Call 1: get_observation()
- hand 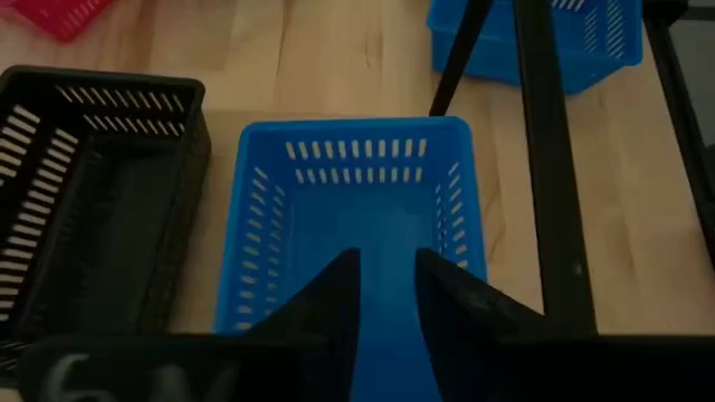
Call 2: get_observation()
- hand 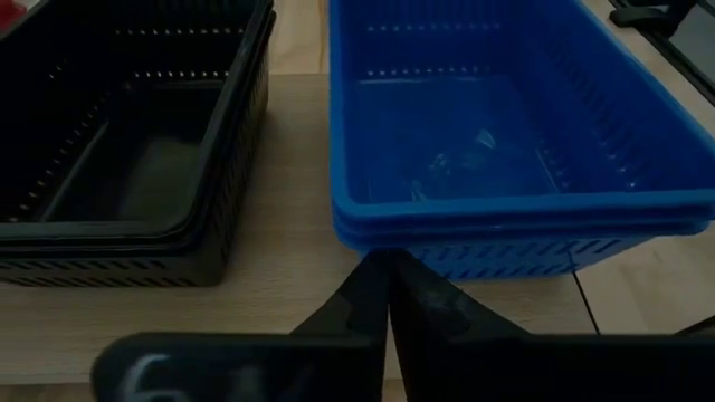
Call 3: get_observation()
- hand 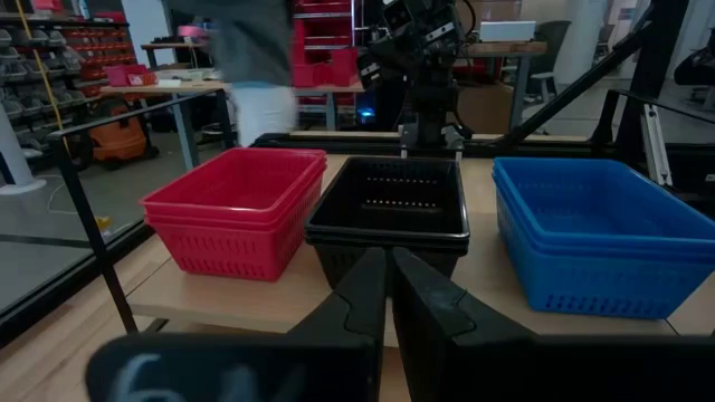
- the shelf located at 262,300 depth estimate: 0.290 meters
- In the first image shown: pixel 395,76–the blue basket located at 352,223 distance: 0.149 meters
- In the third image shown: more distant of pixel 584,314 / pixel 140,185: pixel 140,185
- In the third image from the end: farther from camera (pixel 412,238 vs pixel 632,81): pixel 632,81
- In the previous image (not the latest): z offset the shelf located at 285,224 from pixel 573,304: 0.028 meters
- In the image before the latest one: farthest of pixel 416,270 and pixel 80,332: pixel 80,332
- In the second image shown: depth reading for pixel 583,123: 0.164 meters
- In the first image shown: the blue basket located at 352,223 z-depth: 0.237 meters
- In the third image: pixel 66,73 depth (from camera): 3.611 meters
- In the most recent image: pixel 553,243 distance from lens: 0.229 meters
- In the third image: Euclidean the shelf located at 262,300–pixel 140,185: 3.282 meters
